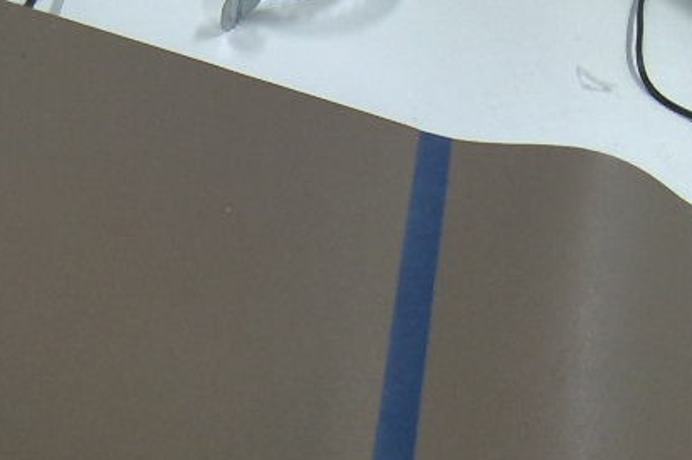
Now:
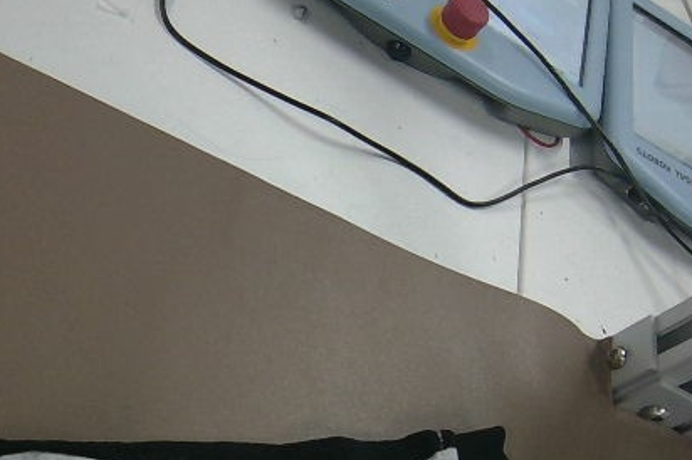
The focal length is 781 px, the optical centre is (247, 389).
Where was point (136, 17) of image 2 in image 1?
[620, 88]
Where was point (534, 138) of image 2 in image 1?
out of view
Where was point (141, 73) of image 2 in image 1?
[645, 150]
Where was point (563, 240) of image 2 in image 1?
out of view
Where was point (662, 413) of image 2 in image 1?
out of view
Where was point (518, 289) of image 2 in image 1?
out of view
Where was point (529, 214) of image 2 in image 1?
out of view
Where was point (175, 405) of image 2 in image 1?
out of view
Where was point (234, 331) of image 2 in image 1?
out of view
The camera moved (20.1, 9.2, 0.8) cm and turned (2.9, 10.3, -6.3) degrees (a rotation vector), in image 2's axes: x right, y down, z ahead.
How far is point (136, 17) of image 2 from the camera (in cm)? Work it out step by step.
In image 1: (620, 88)
Lens distortion: small
With the camera's turn undone = (620, 88) rotated by (-2.9, -10.3, 6.3) degrees = (481, 183)
Parallax in x = 481 - 136 = 345 px
Pixels from centre = 481 - 247 = 234 px
Depth = (focal length * move right - pixels from centre * move ahead) / parallax = (781 * 20.1 - 234 * 0.8) / 345 = (15698.1 - 187.2) / 345 = 15510.9 / 345 = 45.0 cm
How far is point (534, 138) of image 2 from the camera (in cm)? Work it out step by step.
In image 1: out of view, so can't triangulate
Estimated depth: about 55.7 cm
